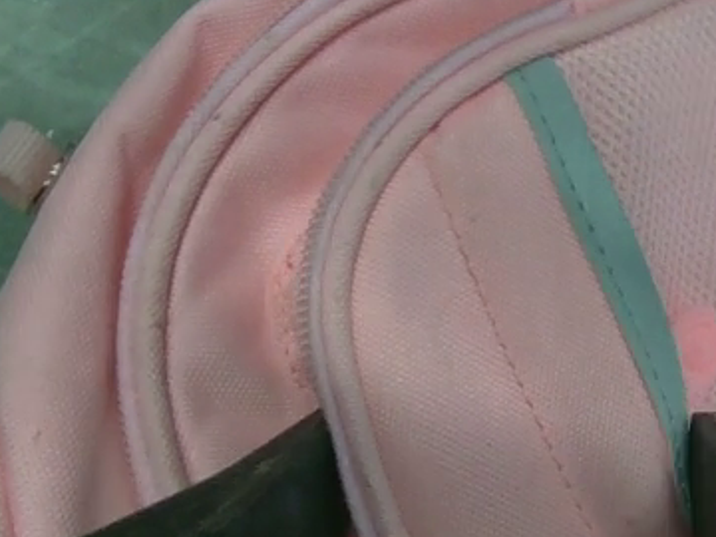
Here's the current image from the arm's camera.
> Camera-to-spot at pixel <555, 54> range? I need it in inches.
5 in
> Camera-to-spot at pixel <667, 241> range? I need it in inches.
5 in
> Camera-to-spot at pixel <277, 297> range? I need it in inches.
6 in
